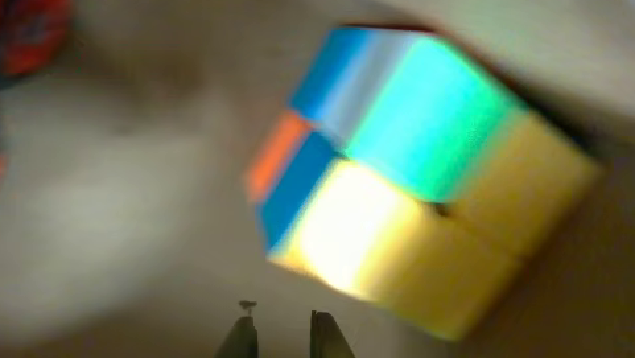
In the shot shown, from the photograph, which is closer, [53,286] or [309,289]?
[53,286]

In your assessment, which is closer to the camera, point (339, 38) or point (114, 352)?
point (339, 38)

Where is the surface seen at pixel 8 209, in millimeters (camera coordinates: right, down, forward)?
(-88, 9, 113)

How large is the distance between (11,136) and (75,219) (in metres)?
0.029

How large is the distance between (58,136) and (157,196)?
0.032 meters

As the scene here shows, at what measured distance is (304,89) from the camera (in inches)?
4.76

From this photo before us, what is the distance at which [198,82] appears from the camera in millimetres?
116

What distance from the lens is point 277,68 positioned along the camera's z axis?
12.0cm

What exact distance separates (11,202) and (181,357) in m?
0.076

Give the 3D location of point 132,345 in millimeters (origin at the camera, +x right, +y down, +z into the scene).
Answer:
(-62, 56, 138)

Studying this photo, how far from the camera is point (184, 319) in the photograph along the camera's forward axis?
14.0cm

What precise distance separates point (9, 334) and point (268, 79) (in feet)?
0.371

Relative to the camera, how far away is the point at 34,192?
113 millimetres

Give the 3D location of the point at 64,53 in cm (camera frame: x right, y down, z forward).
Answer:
(-6.5, -3.2, 10.4)

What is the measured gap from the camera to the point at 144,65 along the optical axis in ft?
0.361

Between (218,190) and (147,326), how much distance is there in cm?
5.4

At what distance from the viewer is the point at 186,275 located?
0.135m

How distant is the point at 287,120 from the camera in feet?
0.409

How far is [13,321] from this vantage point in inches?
4.83

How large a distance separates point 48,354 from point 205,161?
0.271 feet
